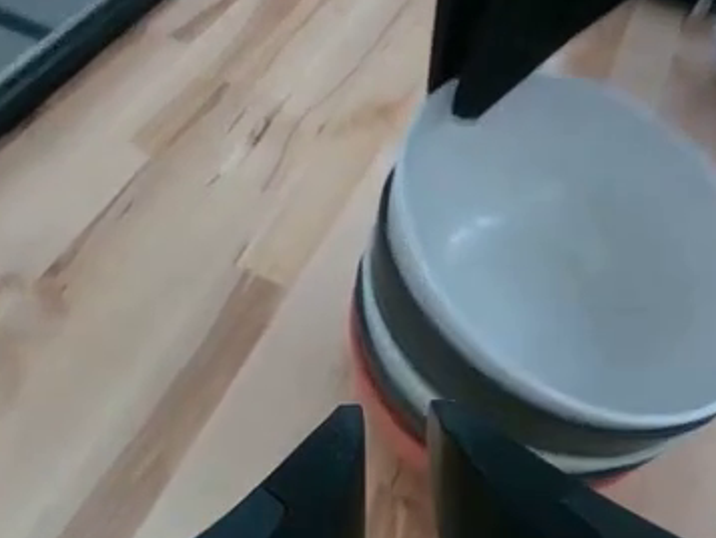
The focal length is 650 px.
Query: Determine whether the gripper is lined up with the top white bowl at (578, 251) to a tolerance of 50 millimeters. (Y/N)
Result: N
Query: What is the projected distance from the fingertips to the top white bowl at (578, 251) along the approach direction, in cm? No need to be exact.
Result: Something like 16 centimeters.
